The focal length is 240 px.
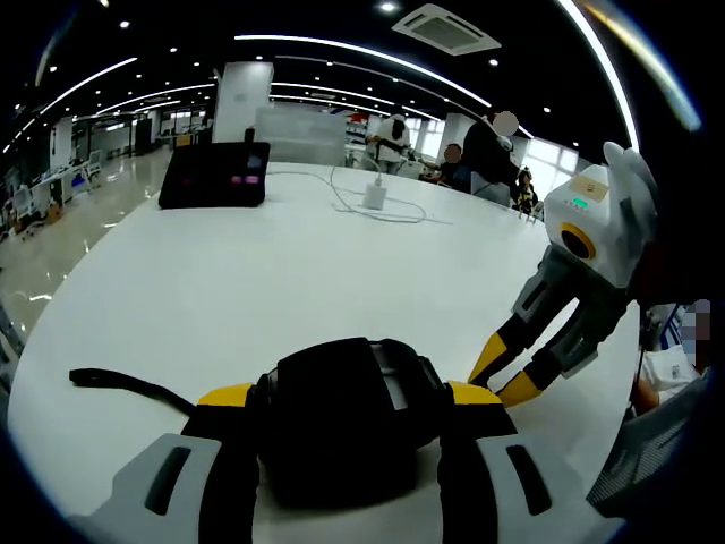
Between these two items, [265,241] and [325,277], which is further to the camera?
[265,241]

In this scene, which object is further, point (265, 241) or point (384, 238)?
point (384, 238)

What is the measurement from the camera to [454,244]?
0.46 meters

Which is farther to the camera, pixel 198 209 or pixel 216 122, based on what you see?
pixel 216 122

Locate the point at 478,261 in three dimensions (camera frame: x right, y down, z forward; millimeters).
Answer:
(230, -29, 412)

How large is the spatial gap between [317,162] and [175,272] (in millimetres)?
1001

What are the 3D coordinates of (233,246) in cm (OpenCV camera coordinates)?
(-16.5, -4.0, 29.1)

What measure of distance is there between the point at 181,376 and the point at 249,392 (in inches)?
3.83

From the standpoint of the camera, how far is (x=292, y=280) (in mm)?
256

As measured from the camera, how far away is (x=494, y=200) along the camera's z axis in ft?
4.28

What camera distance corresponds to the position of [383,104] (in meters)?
5.01

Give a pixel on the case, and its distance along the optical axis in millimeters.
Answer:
(346, 426), 70 millimeters

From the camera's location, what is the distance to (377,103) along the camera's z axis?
197.16 inches

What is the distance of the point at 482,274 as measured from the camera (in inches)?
14.37

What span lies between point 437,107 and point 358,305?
6.84 m

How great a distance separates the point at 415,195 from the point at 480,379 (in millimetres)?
743

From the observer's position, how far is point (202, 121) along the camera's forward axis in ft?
11.48

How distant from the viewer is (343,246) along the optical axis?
349mm
